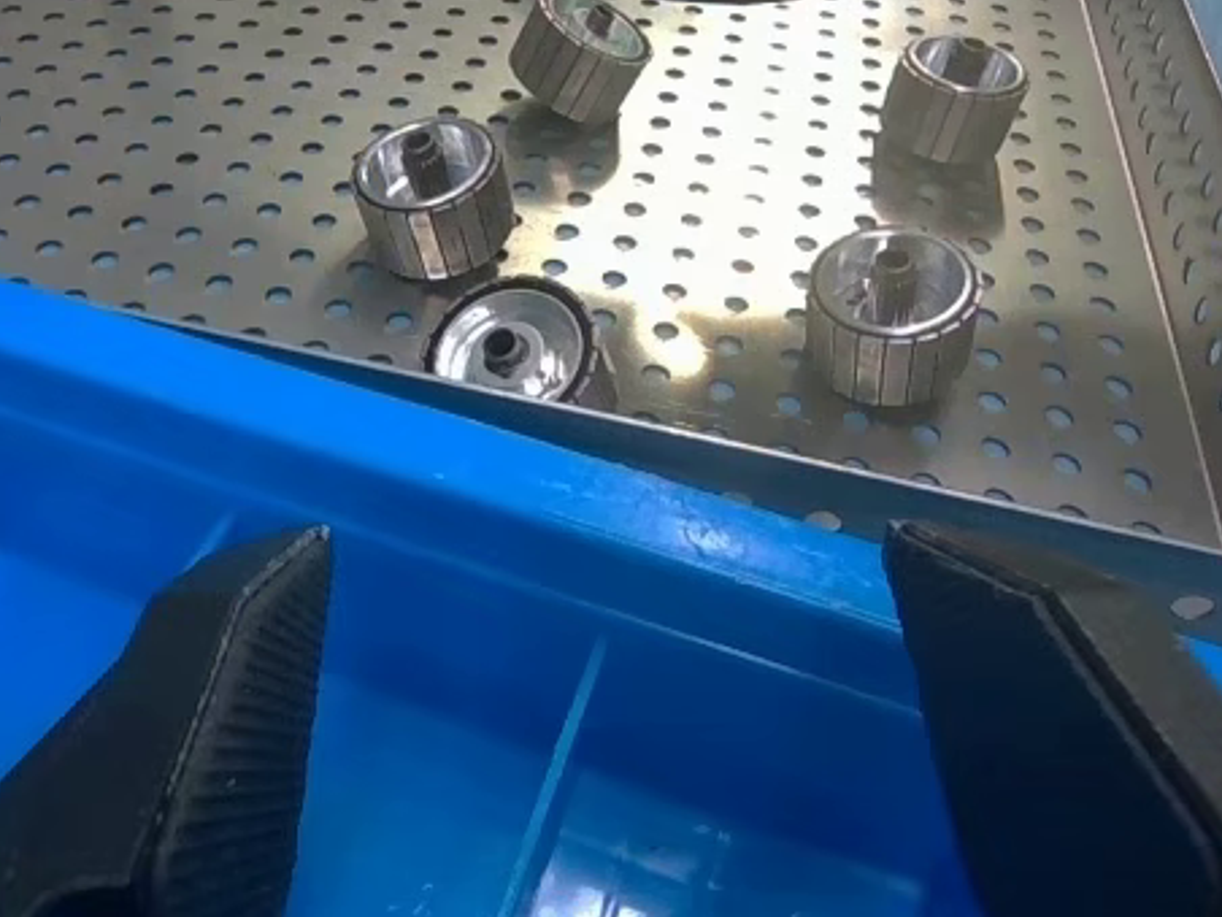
Question: Measure the width of the small shiny ribbed metal roller at (579, 52) from the image.
A) 0.035 m
B) 0.061 m
Answer: A

